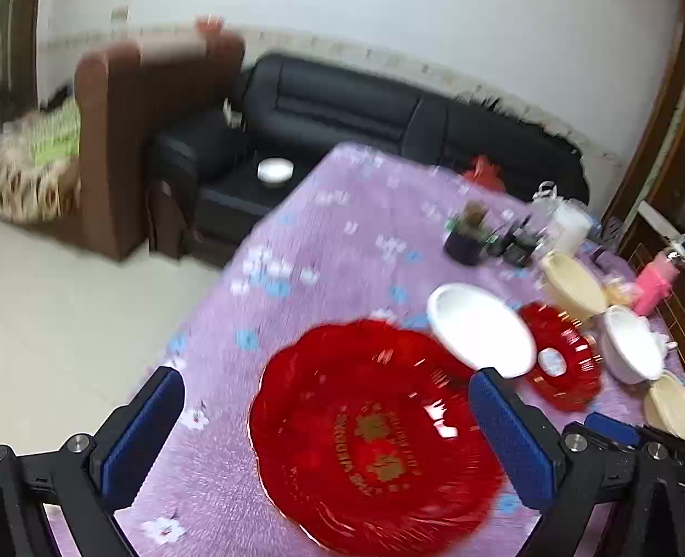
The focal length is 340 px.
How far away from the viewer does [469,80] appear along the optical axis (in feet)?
4.802

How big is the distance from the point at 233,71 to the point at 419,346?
1.748 m

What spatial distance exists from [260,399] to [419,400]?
0.476 ft

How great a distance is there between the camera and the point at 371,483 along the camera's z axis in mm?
229

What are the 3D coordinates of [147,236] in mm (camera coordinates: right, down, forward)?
(-894, -189, 1362)

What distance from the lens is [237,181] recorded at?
1.230 meters

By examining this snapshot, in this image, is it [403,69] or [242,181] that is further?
[403,69]

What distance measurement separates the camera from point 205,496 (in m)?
0.186

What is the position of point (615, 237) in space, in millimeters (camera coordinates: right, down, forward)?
(657, -93, 610)

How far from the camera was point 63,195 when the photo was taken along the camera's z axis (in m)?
1.028

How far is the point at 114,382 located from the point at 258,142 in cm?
119.0

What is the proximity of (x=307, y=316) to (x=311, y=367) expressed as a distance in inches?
3.50

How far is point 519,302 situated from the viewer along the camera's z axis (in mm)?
457

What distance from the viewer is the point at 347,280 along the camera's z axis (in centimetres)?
40.0

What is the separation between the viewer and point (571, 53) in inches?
47.22

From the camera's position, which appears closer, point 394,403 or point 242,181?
point 394,403

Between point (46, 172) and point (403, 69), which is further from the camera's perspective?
point (403, 69)

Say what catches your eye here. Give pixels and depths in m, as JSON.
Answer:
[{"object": "large red scalloped plate", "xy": [373, 439], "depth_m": 0.258}, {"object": "purple flowered tablecloth", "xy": [328, 241], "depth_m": 0.444}, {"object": "black sofa", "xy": [328, 109], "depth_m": 1.439}, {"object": "white bowl", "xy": [480, 334], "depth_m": 0.367}]
